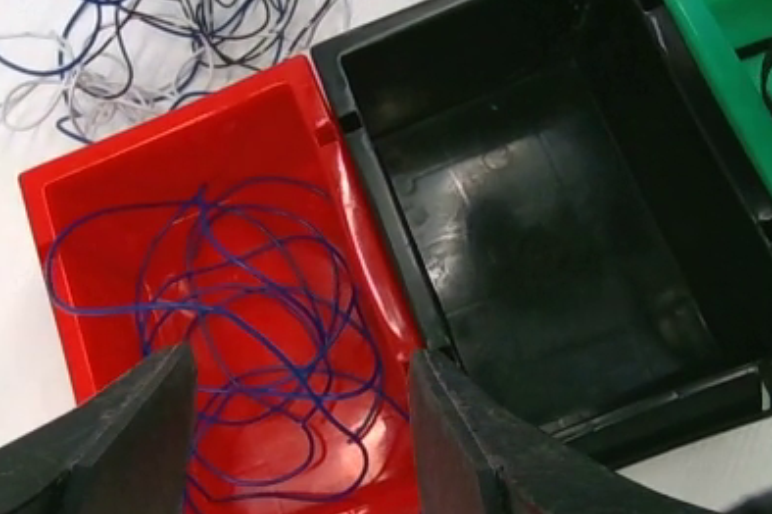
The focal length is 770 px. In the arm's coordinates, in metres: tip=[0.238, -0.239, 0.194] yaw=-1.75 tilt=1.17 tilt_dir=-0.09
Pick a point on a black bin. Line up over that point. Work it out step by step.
Black bin: pixel (590, 242)
Spot straight below the gripper: (401, 429)
Error right in the image ≈ 0.083 m
Error up in the image ≈ 0.075 m
Image right, in the arm's axes = (cos(yaw), sin(yaw)) = (cos(-1.75), sin(-1.75)) = (-0.178, -0.984)
Image up, in the arm's axes = (-sin(yaw), cos(yaw)) = (0.984, -0.178)
Move = error right × image right + error up × image up = 0.083 × (-0.178, -0.984) + 0.075 × (0.984, -0.178) = (0.059, -0.095) m
New position = tip + move = (0.238, -0.239) + (0.059, -0.095) = (0.297, -0.334) m
Distance to move = √(0.059² + (-0.095)²) = 0.112 m
Lined up to begin with (within 0.02 m)? 0.112 ≥ 0.02, so no
